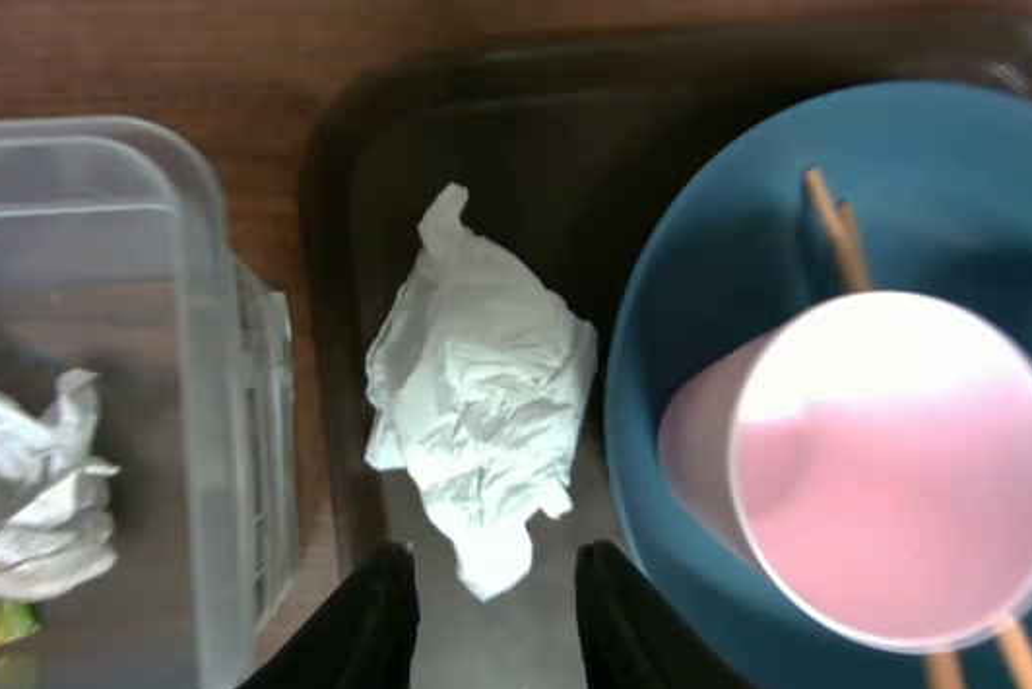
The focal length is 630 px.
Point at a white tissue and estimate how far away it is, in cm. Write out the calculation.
Pixel: (482, 352)
Edge pixels: (390, 469), (565, 306)
Size in the image = √((565 - 390)² + (469 - 306)²) = 239 px
Actual size ≈ 7.7 cm
Distance = focal length × actual size / size in the image = 630 × 7.7 / 239 = 20.3 cm
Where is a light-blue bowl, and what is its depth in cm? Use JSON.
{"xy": [965, 171], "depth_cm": 20.7}
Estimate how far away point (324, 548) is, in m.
0.210
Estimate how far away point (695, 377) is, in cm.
20.5
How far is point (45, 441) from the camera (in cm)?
18.3
